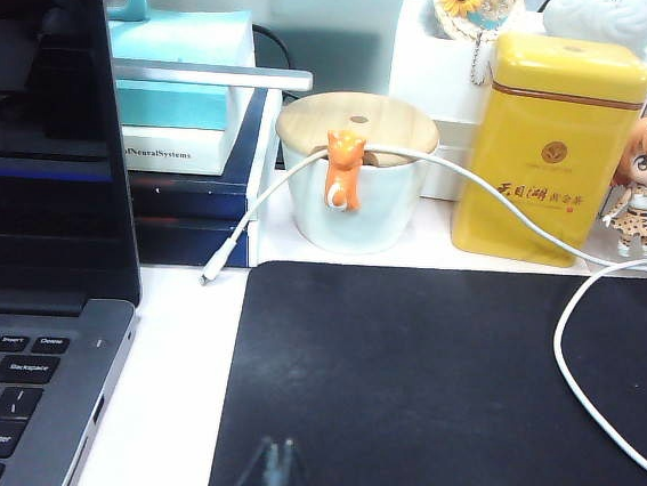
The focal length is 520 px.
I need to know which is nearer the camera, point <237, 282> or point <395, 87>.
Point <237, 282>.
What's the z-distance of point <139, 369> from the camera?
260 millimeters.
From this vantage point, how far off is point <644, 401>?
259 millimeters.
